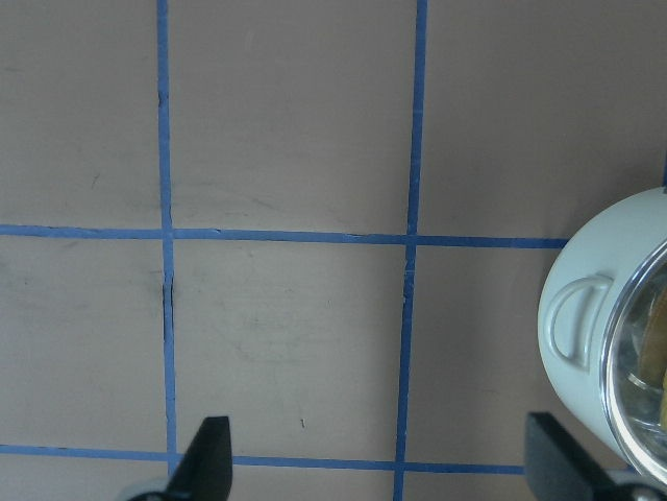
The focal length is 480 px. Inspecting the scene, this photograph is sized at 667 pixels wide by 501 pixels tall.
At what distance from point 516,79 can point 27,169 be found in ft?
1.559

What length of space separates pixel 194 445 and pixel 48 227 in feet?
1.431

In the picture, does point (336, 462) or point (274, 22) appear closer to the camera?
point (274, 22)

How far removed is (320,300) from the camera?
47.9cm

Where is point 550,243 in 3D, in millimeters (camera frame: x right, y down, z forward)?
(205, -6, 465)

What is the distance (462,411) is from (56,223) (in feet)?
1.468

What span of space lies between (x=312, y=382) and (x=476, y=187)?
253mm

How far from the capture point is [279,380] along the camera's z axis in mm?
492

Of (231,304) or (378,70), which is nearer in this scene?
(378,70)

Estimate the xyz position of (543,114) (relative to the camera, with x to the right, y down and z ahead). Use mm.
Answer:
(191, -126, 449)

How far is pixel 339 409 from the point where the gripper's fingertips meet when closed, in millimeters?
350

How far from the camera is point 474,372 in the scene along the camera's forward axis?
0.485 m

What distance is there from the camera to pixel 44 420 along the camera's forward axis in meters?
0.505

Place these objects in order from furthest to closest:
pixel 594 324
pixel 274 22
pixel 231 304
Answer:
pixel 231 304, pixel 274 22, pixel 594 324

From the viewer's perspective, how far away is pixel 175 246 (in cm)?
47.6

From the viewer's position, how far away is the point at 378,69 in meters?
0.447

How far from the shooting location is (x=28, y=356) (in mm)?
496

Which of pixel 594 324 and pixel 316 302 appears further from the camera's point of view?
pixel 316 302

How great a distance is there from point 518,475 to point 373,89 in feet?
1.365

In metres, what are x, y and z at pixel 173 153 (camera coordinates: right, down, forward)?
(-0.158, -0.092, 0.463)

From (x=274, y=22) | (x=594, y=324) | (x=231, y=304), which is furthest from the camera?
(x=231, y=304)

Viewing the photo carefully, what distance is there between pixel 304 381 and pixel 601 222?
311 millimetres

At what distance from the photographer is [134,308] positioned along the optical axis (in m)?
0.486

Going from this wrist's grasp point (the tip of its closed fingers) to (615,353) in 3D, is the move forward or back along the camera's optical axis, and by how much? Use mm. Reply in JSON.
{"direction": "forward", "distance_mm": 176}

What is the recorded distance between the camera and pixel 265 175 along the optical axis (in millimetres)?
464

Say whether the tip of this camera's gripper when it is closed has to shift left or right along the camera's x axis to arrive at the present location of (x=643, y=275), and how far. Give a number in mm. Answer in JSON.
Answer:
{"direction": "right", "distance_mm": 197}

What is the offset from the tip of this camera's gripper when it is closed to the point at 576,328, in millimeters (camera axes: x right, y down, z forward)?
(168, 1, 203)
